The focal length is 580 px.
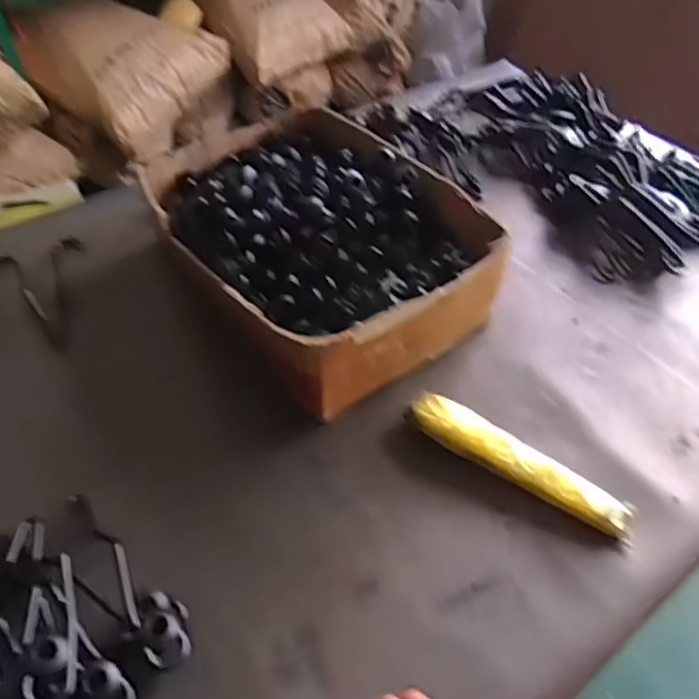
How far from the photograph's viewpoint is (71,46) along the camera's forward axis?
164.3cm

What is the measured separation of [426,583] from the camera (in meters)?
0.53

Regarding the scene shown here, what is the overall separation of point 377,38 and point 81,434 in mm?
1875

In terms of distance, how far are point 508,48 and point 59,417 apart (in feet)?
7.12

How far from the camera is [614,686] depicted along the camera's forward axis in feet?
3.64

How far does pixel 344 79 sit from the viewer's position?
7.008 feet

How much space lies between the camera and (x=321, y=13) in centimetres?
190.6

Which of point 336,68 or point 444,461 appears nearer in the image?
point 444,461

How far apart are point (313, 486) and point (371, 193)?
0.38 m

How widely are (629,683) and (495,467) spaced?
31.70 inches

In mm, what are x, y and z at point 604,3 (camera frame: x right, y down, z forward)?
(772, -1049, 1751)

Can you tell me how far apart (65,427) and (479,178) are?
0.74 m

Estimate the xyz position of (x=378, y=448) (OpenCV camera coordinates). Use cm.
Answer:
(3.2, 10.8, 63.6)

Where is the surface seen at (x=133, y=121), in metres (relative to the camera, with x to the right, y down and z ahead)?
(-0.628, -0.662, 1.679)

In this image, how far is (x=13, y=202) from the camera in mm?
1238

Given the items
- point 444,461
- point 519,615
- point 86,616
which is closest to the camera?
point 86,616

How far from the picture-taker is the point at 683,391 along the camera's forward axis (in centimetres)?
70.8

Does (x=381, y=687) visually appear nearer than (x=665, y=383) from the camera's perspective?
Yes

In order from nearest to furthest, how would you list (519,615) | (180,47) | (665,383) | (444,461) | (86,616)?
(86,616) < (519,615) < (444,461) < (665,383) < (180,47)

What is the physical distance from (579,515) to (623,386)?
20.8 centimetres

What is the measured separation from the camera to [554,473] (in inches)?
23.25

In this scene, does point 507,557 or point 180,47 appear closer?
point 507,557

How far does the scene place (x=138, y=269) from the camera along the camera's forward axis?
2.585ft
